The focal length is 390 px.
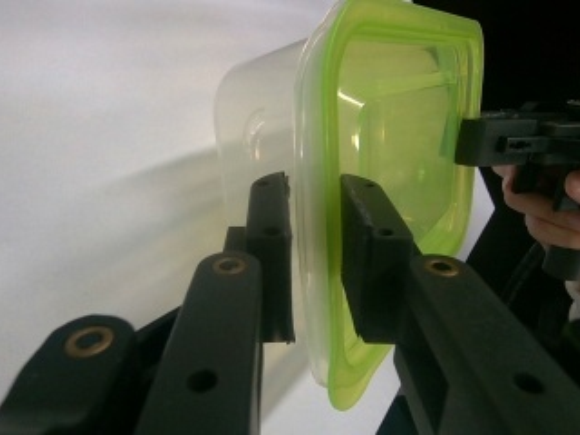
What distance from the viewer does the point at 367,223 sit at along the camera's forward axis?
8.6cm

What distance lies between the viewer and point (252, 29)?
0.731ft

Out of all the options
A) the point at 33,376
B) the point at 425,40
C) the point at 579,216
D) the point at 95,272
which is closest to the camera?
the point at 33,376

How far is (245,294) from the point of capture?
0.067 metres

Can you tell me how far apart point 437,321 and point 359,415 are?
0.171m

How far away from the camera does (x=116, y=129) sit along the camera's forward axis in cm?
14.8

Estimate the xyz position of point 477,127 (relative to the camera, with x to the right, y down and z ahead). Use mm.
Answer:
(95, -45, 199)

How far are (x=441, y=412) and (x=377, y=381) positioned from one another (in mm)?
173

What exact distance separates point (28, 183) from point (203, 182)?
0.067 metres

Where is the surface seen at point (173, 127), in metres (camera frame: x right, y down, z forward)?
(-0.049, -0.038, 0.166)

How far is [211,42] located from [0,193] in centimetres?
12.3

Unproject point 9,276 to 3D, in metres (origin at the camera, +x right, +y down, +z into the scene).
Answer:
(-0.081, 0.017, 0.112)

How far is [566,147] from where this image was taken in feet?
0.645

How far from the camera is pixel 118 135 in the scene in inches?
5.81

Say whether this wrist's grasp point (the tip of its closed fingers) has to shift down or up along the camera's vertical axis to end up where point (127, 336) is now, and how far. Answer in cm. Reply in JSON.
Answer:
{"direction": "down", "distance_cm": 2.2}

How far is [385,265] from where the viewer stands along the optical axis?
0.274 ft

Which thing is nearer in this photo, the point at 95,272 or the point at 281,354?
the point at 95,272

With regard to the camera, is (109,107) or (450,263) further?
(109,107)

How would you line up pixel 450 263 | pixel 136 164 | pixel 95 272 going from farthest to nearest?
pixel 136 164
pixel 95 272
pixel 450 263

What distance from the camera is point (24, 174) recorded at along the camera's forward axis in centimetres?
12.1

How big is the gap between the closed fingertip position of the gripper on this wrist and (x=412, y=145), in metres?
0.111

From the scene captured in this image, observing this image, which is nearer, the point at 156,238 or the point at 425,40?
the point at 156,238

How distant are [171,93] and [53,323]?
0.103m

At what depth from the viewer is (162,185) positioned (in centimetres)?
15.6

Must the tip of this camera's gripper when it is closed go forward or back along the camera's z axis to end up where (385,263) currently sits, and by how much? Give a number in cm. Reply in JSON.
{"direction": "back", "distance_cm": 2.4}

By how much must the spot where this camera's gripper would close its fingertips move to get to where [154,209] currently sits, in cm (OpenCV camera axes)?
(-5.6, 0.1, 4.3)

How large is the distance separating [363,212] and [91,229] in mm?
94
